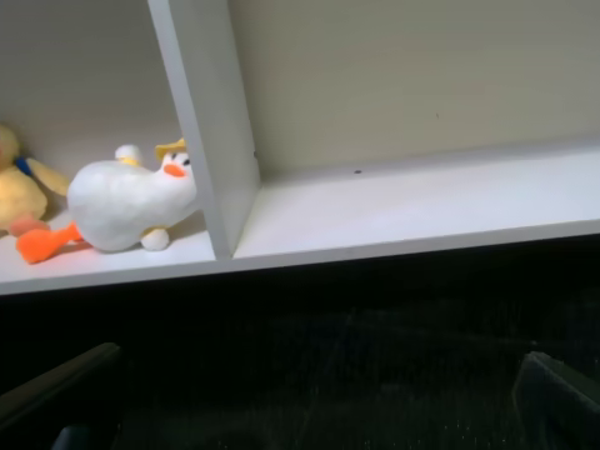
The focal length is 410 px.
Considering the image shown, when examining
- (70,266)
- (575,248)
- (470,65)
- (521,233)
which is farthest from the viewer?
(470,65)

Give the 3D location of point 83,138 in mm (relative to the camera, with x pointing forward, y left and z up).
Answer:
(453, 233, 94)

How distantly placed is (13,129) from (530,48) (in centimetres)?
55.5

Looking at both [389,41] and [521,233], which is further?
[389,41]

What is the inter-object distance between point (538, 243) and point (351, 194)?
18.6 cm

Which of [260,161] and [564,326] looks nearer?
[564,326]

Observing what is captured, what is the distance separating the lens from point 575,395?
0.07 meters

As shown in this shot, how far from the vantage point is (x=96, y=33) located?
408 mm

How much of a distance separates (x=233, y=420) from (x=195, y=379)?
5.8 centimetres

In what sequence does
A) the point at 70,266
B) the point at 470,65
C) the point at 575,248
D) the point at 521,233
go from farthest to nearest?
the point at 470,65, the point at 575,248, the point at 70,266, the point at 521,233

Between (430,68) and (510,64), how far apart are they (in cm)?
8.7

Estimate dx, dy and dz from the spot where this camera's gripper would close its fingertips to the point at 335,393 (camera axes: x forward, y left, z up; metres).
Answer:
(0.200, -0.021, -0.093)

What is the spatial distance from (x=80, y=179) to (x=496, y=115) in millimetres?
427

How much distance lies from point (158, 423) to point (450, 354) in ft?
0.74

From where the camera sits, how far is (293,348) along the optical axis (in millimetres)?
348

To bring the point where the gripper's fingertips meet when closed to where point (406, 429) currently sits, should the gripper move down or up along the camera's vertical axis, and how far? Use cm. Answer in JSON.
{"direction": "down", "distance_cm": 10.3}

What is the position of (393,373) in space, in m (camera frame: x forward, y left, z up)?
(0.305, -0.071, -0.112)

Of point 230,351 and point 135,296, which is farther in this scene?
point 135,296

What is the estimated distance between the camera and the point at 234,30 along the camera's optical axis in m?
0.42

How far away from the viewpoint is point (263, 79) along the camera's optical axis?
1.446 ft

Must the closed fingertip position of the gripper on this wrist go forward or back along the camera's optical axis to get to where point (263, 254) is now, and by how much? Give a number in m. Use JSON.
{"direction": "forward", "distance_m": 0.227}

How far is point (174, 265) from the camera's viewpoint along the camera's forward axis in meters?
0.33

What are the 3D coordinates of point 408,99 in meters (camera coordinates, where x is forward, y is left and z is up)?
(0.447, -0.120, 0.139)

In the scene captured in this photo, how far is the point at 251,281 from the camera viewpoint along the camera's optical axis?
44.4 cm

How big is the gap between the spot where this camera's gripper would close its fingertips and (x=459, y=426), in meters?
0.21

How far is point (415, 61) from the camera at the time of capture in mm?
430

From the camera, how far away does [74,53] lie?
41.5cm
